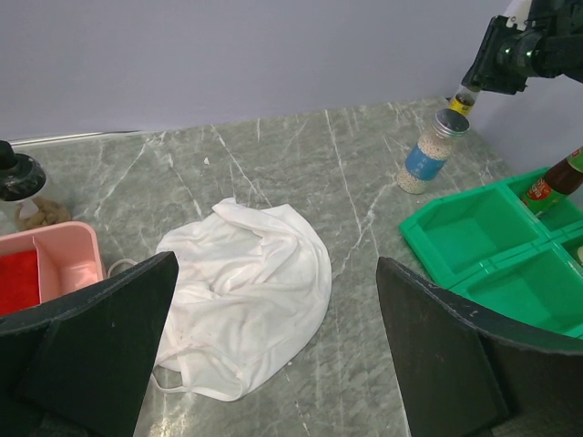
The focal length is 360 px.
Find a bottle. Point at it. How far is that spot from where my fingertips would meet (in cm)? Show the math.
Where the fingertips would meet: pixel (276, 263), depth ≈ 14.9 cm
Bottle: pixel (561, 179), depth ≈ 57.6 cm
Forward = object depth - fingertip depth = 57.6 - 14.9 = 42.7 cm
Right of the fingertips ≈ 44.9 cm
Down from the fingertips ≈ -8.5 cm
Straight-line distance = √(forward² + right² + down²) = √(42.7² + 44.9² + (-8.5)²) = 62.5 cm
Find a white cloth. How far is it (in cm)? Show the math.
Position in the image: (253, 286)
Edges: (243, 395), (244, 207)
Size in pixels = √((244 - 243)² + (395 - 207)²) = 188 px
Actual size ≈ 25.3 cm
Depth = focal length · actual size / size in pixels = 360 · 25.3 / 188 = 48.4 cm
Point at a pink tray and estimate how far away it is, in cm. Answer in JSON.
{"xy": [66, 246], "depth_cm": 43.1}
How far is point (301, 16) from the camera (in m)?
0.57
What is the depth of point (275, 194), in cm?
59.4
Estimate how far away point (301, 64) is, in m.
0.65
